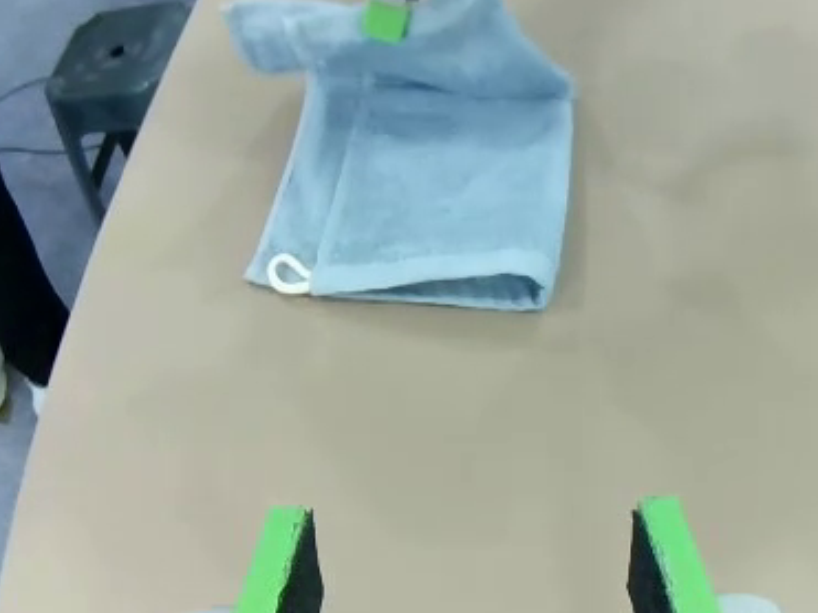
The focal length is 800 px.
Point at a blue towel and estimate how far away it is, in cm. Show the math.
Location: (424, 188)
Edge pixels: (295, 146), (572, 124)
Size in pixels = sqrt((572 - 295)**2 + (146 - 124)**2) = 278 px
Actual size ~ 18.4 cm
Depth = focal length * actual size / size in pixels = 800 * 18.4 / 278 = 52.9 cm
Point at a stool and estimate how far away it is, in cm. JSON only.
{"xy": [106, 78], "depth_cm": 128.8}
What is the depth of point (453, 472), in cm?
40.4
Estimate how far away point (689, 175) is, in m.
0.501
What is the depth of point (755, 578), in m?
0.367
